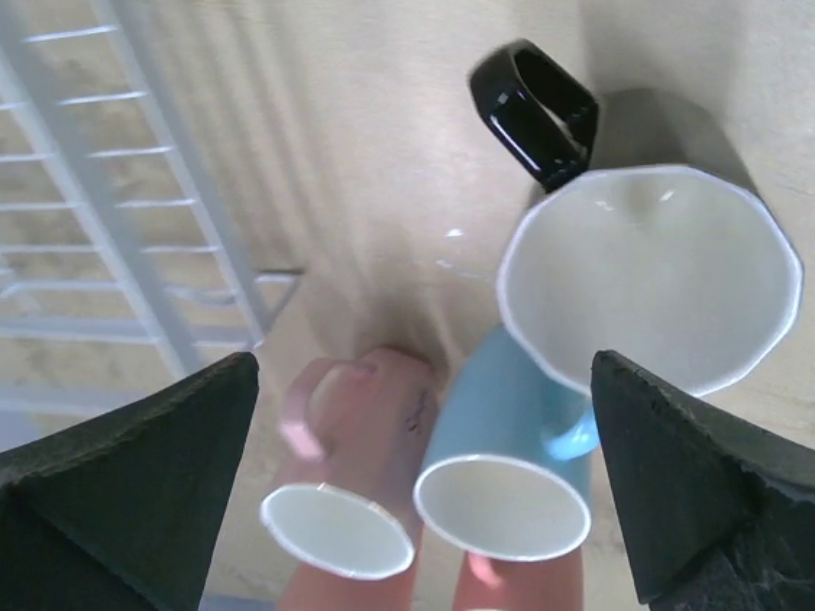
Quick sanity check: is the light blue cup near (503,488) closer than 0.4 metres to the end effector tips?
A) Yes
B) No
Answer:
A
Sideways adjustment for the dish rack near (28,83)?
A) 0.123 metres left
B) 0.123 metres right
Answer:
A
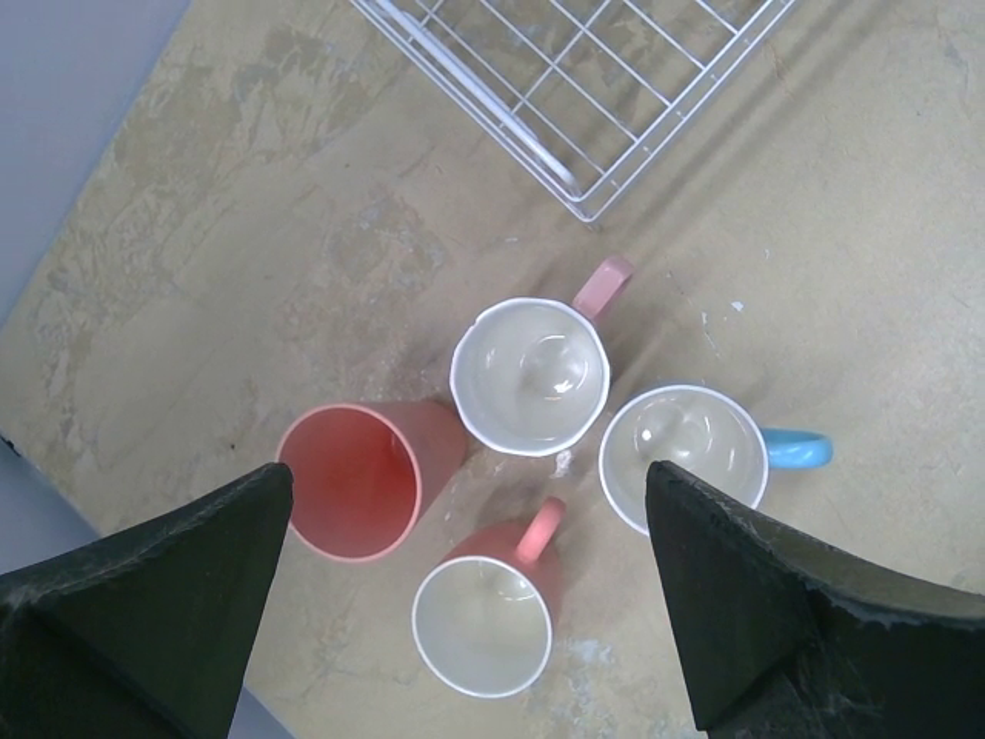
Quick sanity check: is the light blue cup near (693,427) closer than 0.71 metres to the end effector tips?
A) No
B) Yes
Answer:
B
Sideways adjustment for the dish rack near (582,85)?
A) 0.066 metres right
B) 0.066 metres left
Answer:
A
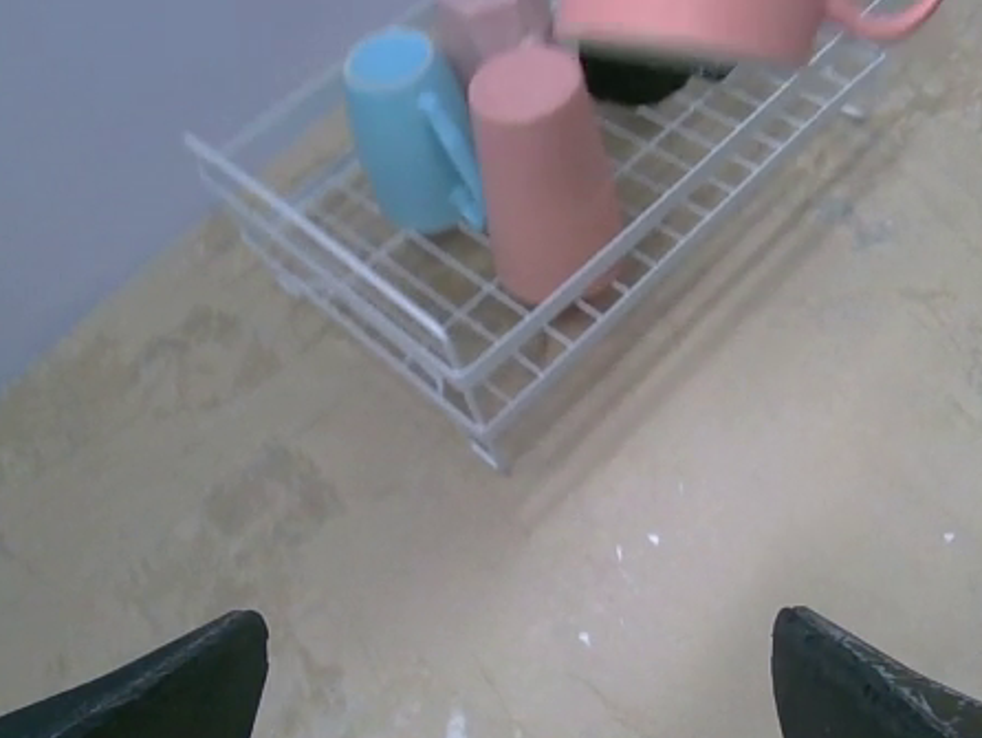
Quick sanity check: is the light blue cup near (408,115) closer than 0.2 metres to the end effector tips?
A) No
B) Yes
Answer:
A
Sideways adjustment for the pink mug near (663,5)?
A) 0.037 metres left
B) 0.037 metres right
Answer:
B
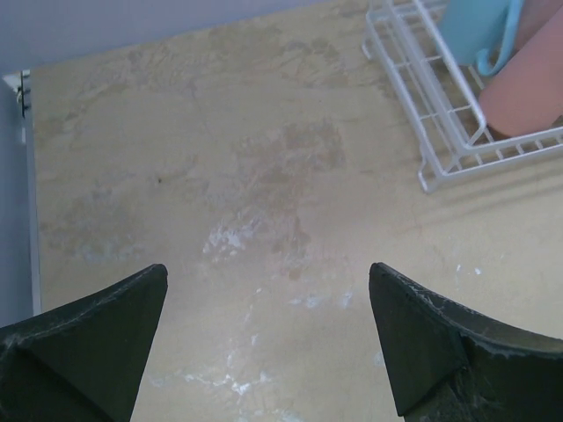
Quick sanity check: is the light blue cup near (476,26) closer than 0.67 metres to the end effector tips?
A) Yes
B) No
Answer:
A
